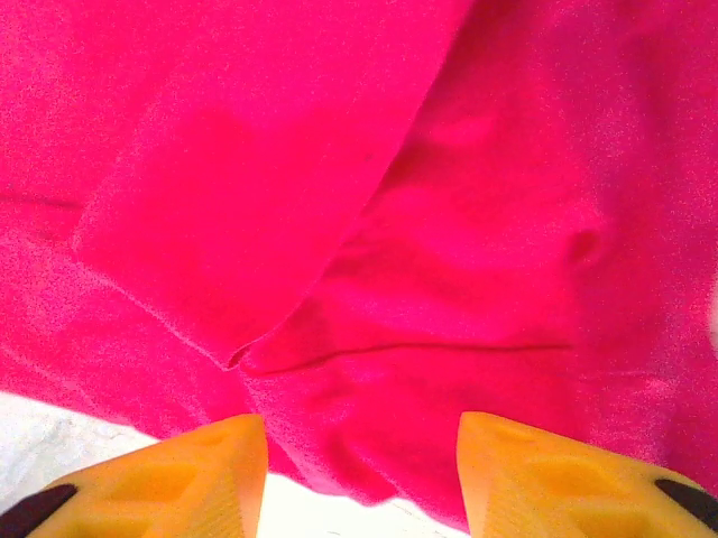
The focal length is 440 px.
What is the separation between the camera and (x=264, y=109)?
0.411 feet

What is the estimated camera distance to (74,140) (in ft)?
0.55

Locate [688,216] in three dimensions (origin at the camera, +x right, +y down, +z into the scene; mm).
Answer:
(82, -13, 107)

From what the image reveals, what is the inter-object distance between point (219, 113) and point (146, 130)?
0.03 m

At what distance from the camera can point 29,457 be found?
29.1 cm

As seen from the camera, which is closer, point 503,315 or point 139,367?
point 503,315

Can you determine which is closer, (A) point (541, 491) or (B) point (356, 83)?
(A) point (541, 491)

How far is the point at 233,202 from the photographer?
0.14m

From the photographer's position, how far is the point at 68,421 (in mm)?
255

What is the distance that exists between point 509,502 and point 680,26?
0.10 metres

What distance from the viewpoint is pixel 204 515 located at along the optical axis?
6.0 cm

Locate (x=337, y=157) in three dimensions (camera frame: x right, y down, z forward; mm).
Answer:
(-5, -32, 125)

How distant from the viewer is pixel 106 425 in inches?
9.47

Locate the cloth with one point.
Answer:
(338, 168)

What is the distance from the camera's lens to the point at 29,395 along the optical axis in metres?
0.25

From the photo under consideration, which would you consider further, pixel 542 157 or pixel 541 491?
pixel 542 157

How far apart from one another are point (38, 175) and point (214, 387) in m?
0.12
